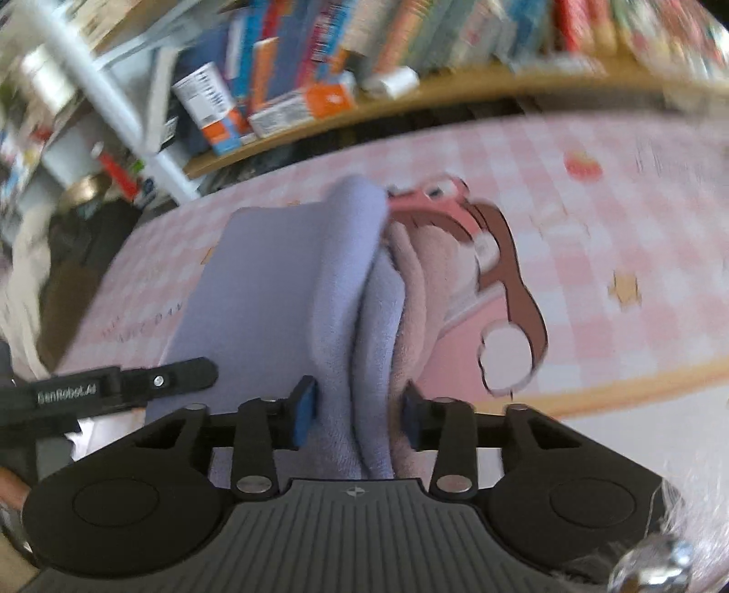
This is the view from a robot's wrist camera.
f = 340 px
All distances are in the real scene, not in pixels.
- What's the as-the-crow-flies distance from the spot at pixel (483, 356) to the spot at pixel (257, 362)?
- 0.128 metres
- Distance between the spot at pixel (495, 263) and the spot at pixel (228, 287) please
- 0.181 metres
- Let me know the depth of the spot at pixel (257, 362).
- 0.166 metres
